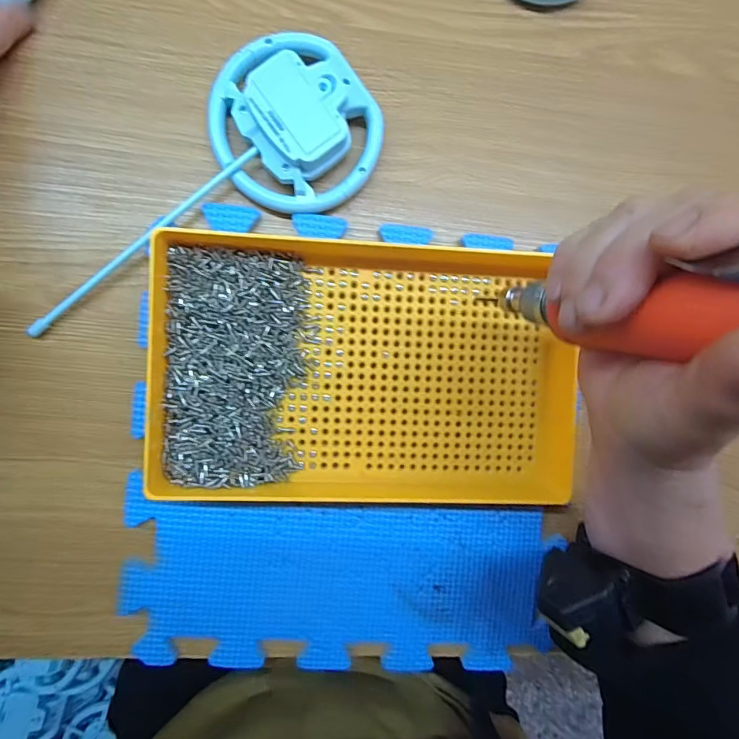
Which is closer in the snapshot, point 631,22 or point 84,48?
point 84,48

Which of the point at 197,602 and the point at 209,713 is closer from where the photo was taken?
the point at 197,602

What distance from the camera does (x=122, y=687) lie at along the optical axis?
1.341 ft

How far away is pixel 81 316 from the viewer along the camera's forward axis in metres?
0.28

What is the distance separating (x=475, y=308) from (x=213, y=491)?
0.629 feet

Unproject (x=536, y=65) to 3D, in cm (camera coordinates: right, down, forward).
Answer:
(11.3, -20.6, 30.6)

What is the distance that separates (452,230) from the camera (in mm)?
303

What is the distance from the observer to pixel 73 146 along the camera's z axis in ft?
0.91

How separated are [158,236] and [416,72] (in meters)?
0.20

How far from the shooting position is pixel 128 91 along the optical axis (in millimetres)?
279

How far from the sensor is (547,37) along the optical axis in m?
0.31

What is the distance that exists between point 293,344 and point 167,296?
7.5 centimetres

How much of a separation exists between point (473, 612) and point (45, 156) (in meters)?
0.40

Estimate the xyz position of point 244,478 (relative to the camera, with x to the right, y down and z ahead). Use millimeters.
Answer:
(-72, 63, 262)

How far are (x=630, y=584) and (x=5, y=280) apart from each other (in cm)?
38.8

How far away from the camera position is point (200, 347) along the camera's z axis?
260 millimetres

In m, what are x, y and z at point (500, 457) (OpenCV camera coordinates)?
(0.085, 0.057, 0.292)

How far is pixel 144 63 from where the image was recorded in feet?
0.92

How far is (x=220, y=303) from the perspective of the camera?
0.854ft

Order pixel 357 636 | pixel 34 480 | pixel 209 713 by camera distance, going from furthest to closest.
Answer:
pixel 209 713 > pixel 357 636 > pixel 34 480

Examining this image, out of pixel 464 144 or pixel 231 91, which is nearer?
pixel 231 91

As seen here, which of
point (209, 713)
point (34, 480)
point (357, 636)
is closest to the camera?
point (34, 480)

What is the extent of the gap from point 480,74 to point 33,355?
0.34 meters
